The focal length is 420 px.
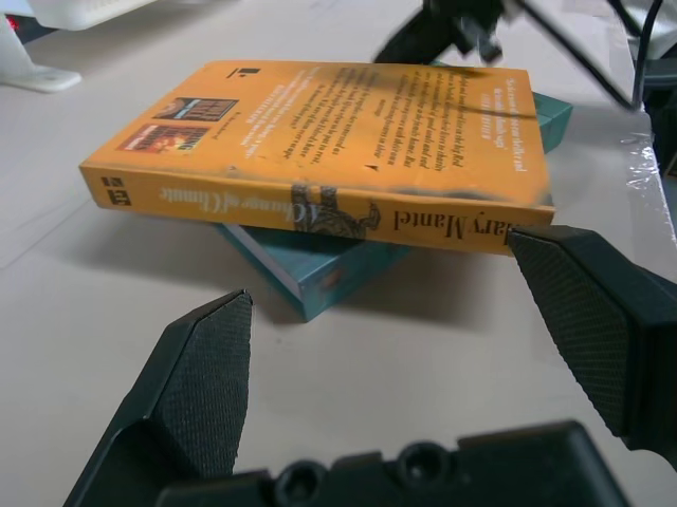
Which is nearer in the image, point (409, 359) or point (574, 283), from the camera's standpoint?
point (574, 283)

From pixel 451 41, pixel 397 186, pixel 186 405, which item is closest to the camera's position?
pixel 186 405

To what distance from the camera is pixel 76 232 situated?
0.748 feet

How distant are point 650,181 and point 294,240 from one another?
0.257 m

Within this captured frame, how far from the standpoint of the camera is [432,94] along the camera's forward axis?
24.4cm

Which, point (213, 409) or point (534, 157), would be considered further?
point (534, 157)

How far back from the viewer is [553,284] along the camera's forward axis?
84 mm

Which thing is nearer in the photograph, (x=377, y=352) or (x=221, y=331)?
(x=221, y=331)

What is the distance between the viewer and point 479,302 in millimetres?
221

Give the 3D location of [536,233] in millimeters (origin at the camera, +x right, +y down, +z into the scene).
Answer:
(43, -5, 91)

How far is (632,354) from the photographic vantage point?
0.062 m

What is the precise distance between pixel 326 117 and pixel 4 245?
18.7 cm

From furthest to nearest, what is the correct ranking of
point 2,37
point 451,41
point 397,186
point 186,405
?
1. point 2,37
2. point 451,41
3. point 397,186
4. point 186,405

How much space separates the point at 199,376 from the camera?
74mm

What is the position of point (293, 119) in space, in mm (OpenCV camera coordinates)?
(-25, -75, 229)

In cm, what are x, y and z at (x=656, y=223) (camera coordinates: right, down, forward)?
(19.7, -2.0, 25.6)

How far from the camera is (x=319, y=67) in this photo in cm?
28.3

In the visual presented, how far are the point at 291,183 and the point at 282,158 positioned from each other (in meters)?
0.023

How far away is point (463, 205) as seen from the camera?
0.167m

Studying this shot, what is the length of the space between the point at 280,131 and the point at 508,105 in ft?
0.416

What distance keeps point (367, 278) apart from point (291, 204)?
0.205 feet

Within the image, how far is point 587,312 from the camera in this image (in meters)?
0.072

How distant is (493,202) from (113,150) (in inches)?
7.33
